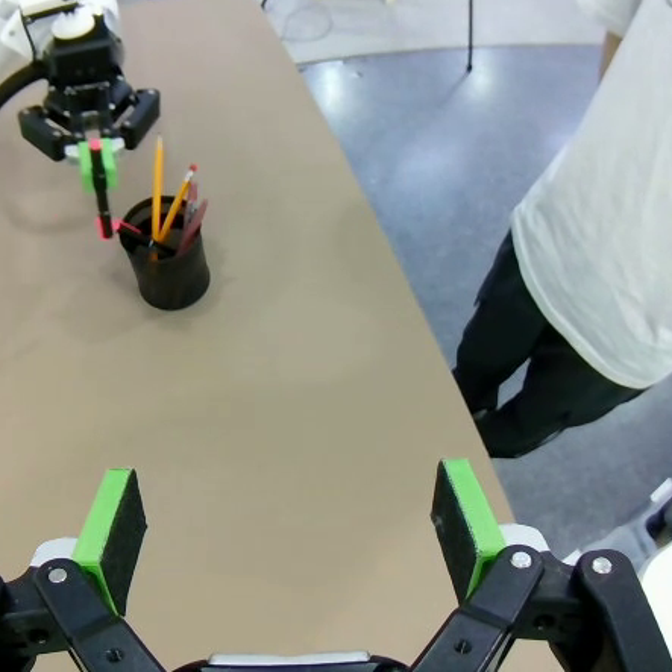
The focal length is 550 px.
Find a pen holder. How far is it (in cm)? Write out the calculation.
Position in the image: (173, 278)
Opposite edges: (133, 266), (201, 239)
Apparent size = √((201 - 133)² + (266 - 239)²) = 73 px
Real size ≈ 7.3 cm
Distance = focal length × real size / apparent size = 550 × 7.3 / 73 = 55.0 cm
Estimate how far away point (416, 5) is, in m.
2.587
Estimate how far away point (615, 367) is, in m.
0.655
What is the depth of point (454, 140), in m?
2.074
